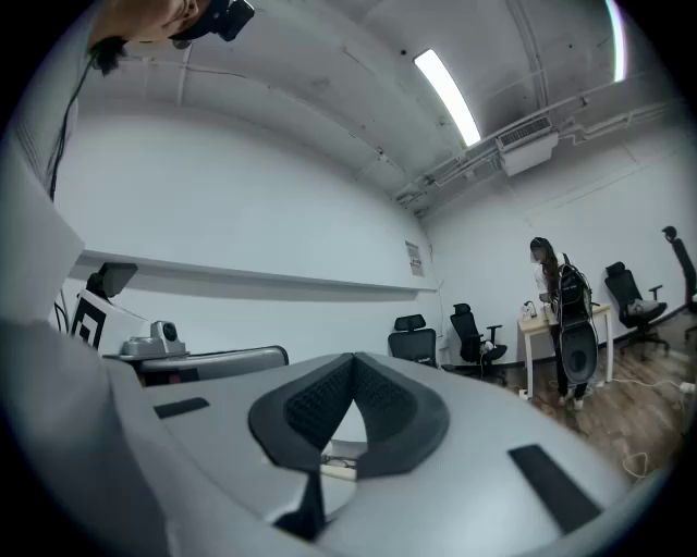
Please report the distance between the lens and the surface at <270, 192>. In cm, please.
119
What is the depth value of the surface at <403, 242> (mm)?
2410
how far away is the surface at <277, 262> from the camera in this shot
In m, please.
1.08
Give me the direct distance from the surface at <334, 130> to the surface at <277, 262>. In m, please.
1.74
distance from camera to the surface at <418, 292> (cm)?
246
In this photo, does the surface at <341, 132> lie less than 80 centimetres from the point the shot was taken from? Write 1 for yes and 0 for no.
0
